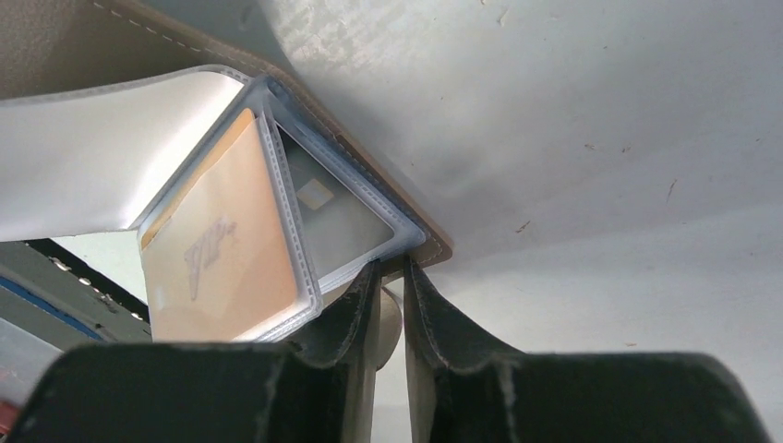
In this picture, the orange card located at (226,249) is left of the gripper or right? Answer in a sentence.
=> The answer is left.
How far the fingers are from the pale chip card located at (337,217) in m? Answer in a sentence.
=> It's 0.032 m.
